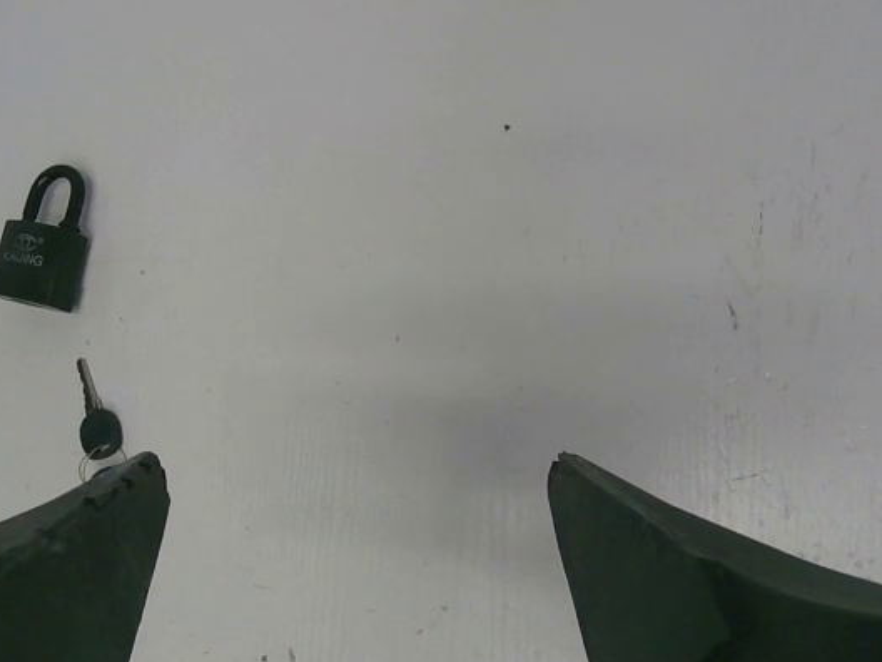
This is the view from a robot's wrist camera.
### If the photo is rotated 90 degrees clockwise, which ends up farther right: the key near column 101, row 427 or the black padlock near column 40, row 259?
A: the black padlock
B: the key
A

### If the image is read out row by row starting from the top, is the key near column 101, row 427 reached after the black shackle near column 59, row 173?
A: no
B: yes
B

